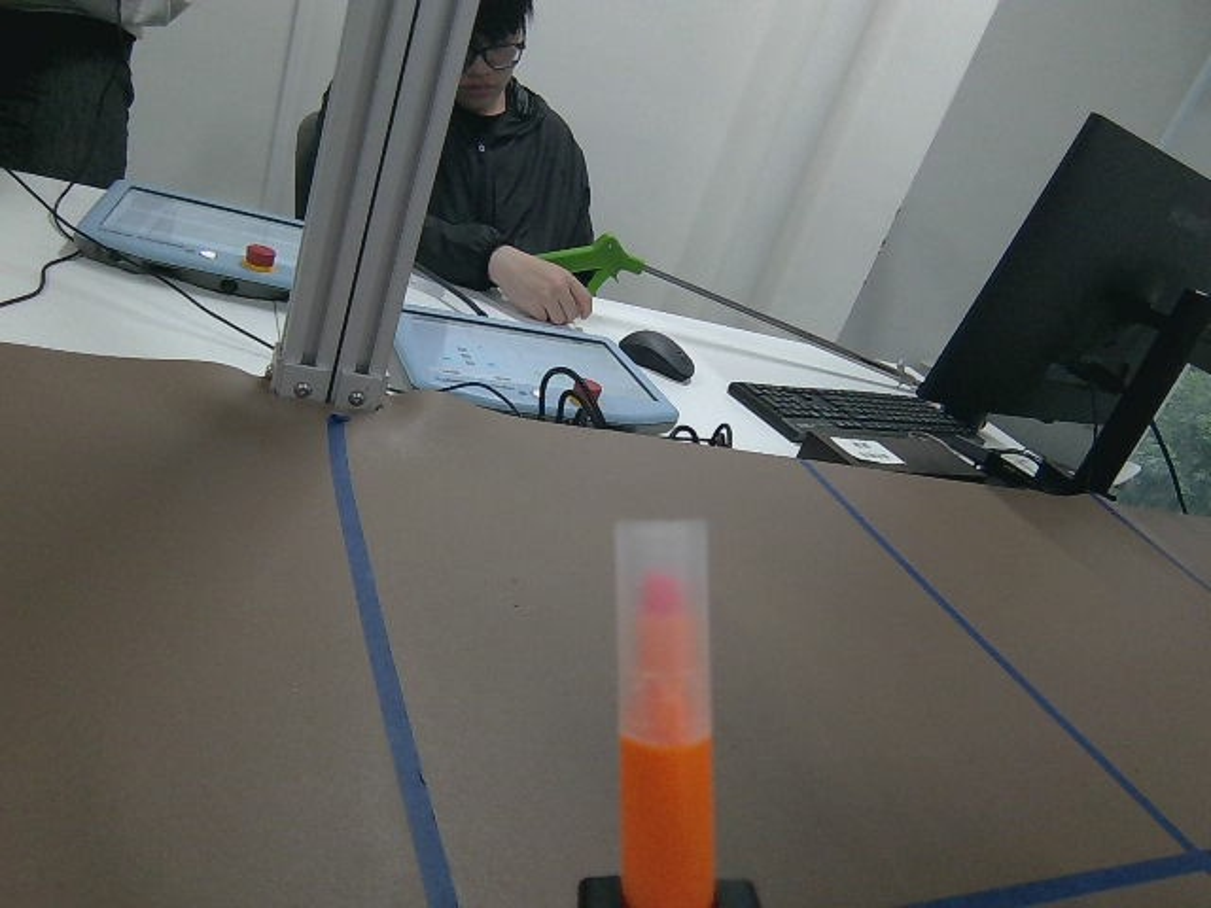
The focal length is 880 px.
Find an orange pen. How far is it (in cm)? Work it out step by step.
Pixel: (663, 553)
Edge pixels: (619, 715), (710, 714)
Size in the image = √((710 - 619)² + (715 - 714)²) = 91 px
Physical size ≈ 1.5 cm
Depth = focal length × physical size / size in the image = 880 × 1.5 / 91 = 14.5 cm
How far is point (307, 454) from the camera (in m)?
0.498
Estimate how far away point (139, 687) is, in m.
0.322
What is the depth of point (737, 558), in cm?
56.5
